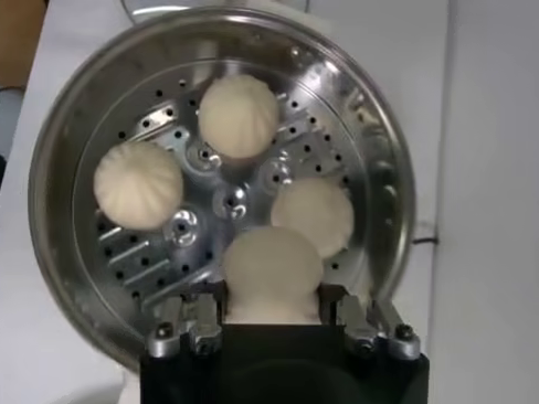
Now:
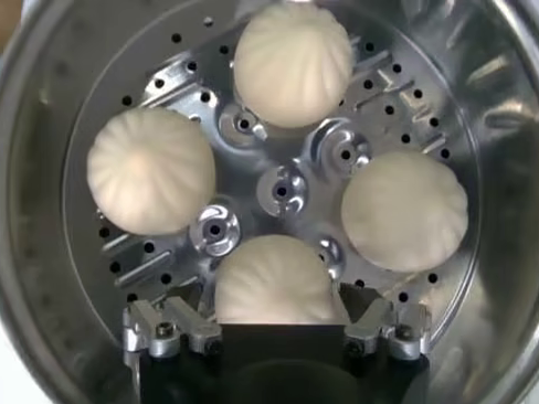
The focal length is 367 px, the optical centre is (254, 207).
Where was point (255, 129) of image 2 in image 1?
[212, 158]
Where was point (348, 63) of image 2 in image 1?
[275, 116]
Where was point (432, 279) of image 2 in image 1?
[334, 267]
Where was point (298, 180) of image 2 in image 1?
[242, 194]
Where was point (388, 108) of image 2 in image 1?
[306, 147]
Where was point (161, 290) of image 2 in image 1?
[141, 270]
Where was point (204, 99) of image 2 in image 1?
[177, 136]
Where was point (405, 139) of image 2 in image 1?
[318, 168]
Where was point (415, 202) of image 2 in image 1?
[317, 210]
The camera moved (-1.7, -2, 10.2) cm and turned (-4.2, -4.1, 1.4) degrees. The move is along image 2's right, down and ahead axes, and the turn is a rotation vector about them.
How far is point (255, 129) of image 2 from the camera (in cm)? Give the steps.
Same point in image 1: (212, 158)
Lens distortion: small
Without the rotation = (212, 158) rotated by (4.2, 4.1, -1.4) degrees = (237, 131)
Disparity in x = 237 - 255 = -18 px
Pixels from centre = 237 - 254 = -17 px
Depth = (focal length × move right - pixels from centre × move ahead) / disparity = (367 × (-1.7) - (-17) × 10.2) / (-18) = (-623.9 - (-173.4)) / (-18) = -450.5 / (-18) = 25.0 cm
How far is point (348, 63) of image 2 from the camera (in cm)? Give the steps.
Same point in image 1: (275, 116)
Lens distortion: small
Without the rotation = (275, 116) rotated by (4.2, 4.1, -1.4) degrees = (300, 85)
Disparity in x = 300 - 348 = -48 px
Pixels from centre = 300 - 254 = 46 px
Depth = (focal length × move right - pixels from centre × move ahead) / disparity = (367 × (-1.7) - 46 × 10.2) / (-48) = (-623.9 - 469.2) / (-48) = -1093.1 / (-48) = 22.8 cm
